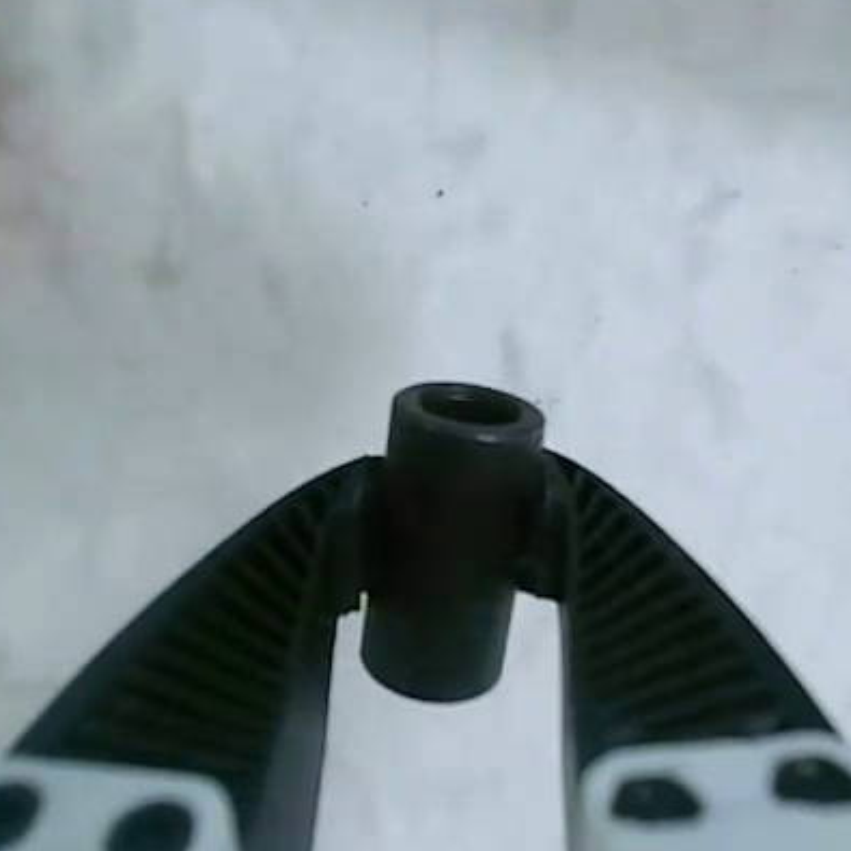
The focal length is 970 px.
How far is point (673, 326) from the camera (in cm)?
17.3
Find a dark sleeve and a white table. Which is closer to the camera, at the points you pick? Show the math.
Dark sleeve: pixel (447, 615), depth ~ 12.0 cm
White table: pixel (802, 268), depth ~ 17.3 cm
Depths: 12.0 < 17.3
Closer: dark sleeve
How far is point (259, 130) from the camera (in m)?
0.17
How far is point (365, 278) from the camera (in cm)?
17.0
